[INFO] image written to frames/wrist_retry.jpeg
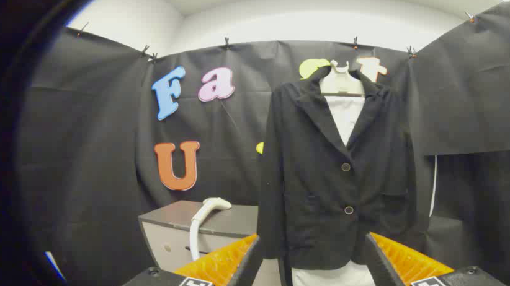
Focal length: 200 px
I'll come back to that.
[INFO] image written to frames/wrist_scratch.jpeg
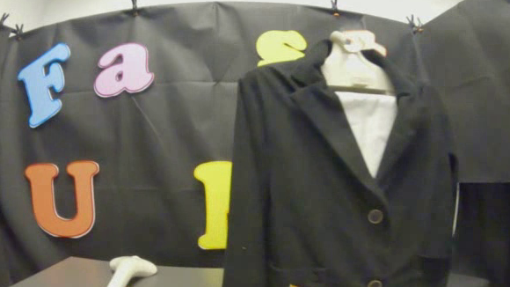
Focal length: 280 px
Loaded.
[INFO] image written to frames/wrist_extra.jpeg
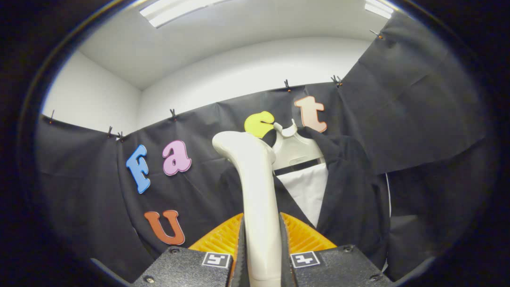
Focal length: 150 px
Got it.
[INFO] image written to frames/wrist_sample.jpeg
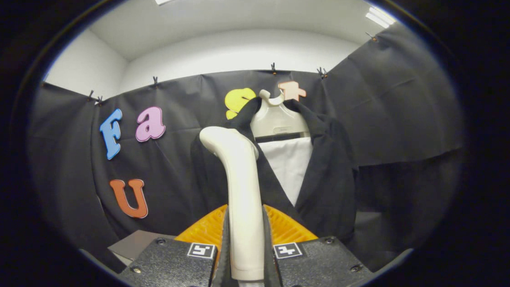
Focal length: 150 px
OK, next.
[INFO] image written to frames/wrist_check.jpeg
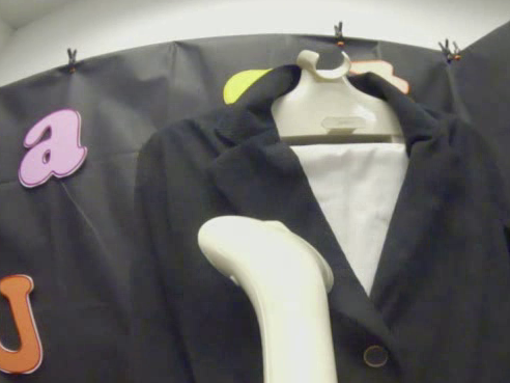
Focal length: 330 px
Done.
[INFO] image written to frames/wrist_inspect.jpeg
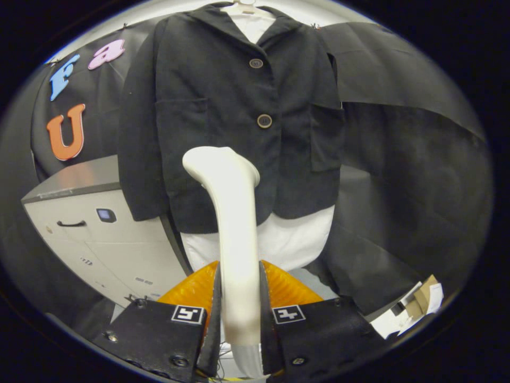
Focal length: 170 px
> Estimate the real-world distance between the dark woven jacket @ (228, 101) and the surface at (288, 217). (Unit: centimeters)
24.9cm.
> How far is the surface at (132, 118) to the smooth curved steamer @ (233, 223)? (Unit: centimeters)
22.2cm.
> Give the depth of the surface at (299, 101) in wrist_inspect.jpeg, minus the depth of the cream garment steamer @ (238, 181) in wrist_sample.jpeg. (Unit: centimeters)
12.3cm.
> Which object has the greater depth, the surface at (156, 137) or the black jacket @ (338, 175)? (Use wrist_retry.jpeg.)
The surface at (156, 137).
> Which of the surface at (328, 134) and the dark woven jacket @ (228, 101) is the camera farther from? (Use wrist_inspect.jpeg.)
The surface at (328, 134).
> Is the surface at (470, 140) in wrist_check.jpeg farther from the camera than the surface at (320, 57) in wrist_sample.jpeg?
Nope.
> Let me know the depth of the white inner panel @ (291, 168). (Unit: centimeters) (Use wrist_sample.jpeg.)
28.7cm.
